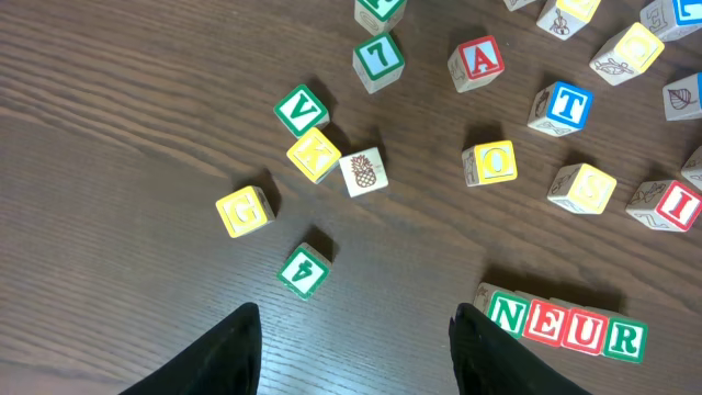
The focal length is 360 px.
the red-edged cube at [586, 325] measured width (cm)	3.1
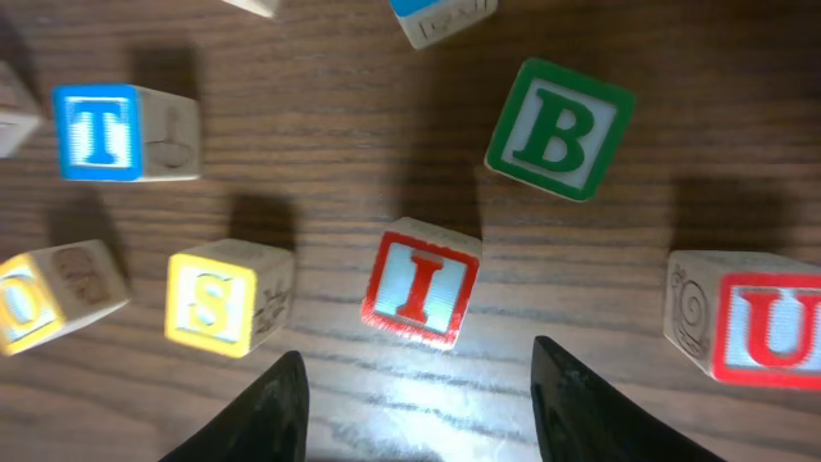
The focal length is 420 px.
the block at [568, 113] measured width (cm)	3.0
